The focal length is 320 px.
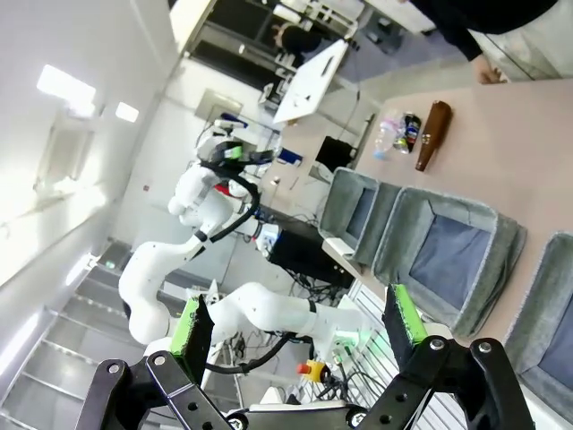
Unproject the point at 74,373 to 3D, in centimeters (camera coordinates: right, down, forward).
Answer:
(-197.2, 141.7, 236.2)

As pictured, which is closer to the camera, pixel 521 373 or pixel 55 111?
pixel 521 373

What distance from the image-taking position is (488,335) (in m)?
0.464

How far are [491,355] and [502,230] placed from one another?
44.6 cm

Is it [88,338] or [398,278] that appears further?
[88,338]

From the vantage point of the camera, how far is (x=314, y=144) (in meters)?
2.046

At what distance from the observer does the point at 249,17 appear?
486.7 cm

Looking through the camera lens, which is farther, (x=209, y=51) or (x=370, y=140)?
(x=209, y=51)

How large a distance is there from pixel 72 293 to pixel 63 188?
1502 mm

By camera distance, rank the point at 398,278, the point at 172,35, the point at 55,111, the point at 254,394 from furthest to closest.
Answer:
1. the point at 172,35
2. the point at 254,394
3. the point at 55,111
4. the point at 398,278

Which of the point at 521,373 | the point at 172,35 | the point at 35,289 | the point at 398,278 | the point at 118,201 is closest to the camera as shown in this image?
the point at 521,373

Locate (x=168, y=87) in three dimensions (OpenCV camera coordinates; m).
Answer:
(-1.984, -2.254, 4.976)

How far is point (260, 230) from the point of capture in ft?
6.777

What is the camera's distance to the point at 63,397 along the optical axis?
6.752ft

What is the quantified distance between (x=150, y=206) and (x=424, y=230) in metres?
5.120

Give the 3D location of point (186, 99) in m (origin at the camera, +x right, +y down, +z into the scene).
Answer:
(-1.677, -2.036, 5.089)

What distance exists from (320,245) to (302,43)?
349.4cm

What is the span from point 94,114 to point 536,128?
3333 millimetres

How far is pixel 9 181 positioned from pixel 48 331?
5.933 feet

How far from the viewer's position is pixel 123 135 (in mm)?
3831

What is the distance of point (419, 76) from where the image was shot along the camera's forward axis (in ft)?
8.320

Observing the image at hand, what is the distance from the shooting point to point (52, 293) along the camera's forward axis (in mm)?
2868

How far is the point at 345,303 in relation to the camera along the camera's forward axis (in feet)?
3.791
